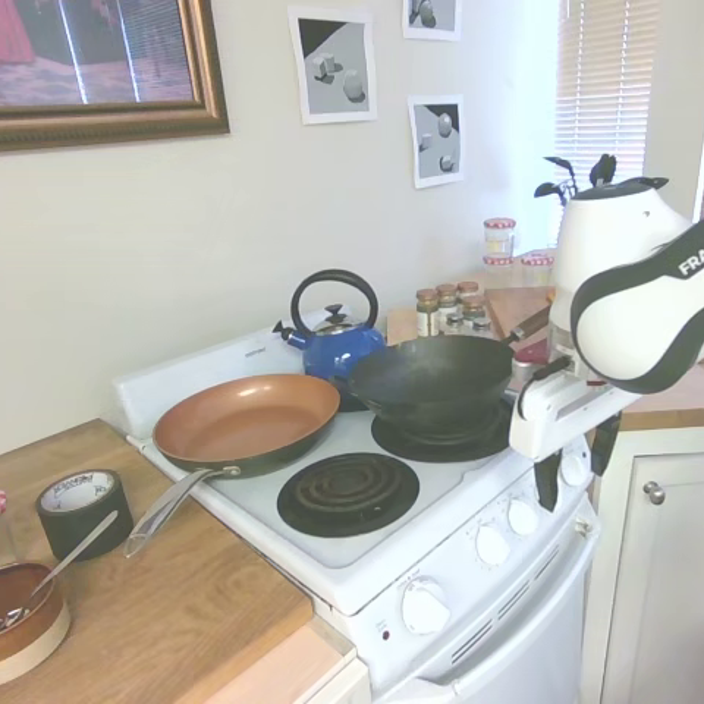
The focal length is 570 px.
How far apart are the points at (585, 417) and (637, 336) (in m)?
0.213
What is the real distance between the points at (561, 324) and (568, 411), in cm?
8.9
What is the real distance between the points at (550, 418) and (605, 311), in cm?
17.0
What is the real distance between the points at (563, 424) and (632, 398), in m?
0.122
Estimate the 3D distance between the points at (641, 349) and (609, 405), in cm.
23.1
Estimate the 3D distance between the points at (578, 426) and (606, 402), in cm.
4.6
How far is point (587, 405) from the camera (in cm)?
59.5
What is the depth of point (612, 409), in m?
0.630
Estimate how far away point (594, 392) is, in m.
0.599
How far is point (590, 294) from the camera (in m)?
0.435
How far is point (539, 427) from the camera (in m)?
0.556
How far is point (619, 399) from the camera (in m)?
0.632
